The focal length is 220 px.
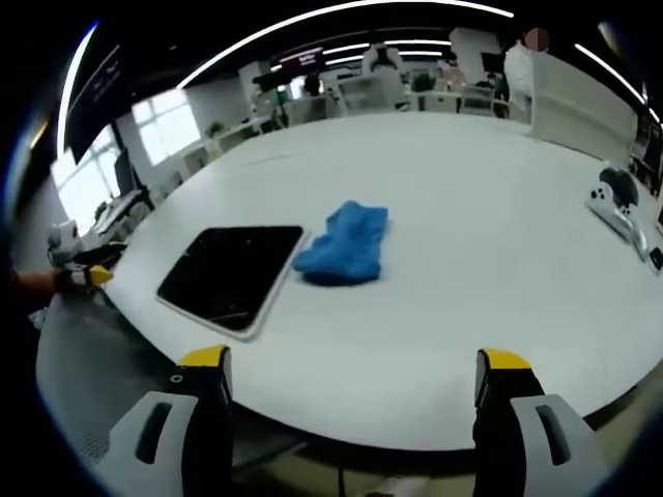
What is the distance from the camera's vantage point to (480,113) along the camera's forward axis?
6.617 feet

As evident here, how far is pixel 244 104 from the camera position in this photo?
15.284ft

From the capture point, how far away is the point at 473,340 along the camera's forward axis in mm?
139

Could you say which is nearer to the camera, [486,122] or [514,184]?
[514,184]

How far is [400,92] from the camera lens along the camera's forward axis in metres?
1.583

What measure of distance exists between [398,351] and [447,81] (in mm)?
4409

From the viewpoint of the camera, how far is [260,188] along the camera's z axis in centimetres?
43.5

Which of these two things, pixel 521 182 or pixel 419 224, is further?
pixel 521 182

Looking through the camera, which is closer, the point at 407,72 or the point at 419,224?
the point at 419,224

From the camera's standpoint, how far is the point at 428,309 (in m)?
0.170

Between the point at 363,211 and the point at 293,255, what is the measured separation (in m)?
0.094

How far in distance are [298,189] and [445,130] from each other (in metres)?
0.519

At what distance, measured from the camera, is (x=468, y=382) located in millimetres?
117

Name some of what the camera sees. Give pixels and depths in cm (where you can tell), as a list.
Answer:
- white table (466, 311): 15.9 cm
- blue cleaning cloth (345, 246): 20.8 cm
- mirror (232, 275)

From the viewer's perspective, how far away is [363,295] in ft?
0.638

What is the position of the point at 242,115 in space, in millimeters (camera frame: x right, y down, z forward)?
(-2817, -3860, 4718)

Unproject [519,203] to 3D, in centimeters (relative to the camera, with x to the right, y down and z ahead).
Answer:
(26.5, -7.6, 24.5)

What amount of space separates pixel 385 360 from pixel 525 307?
0.137 metres
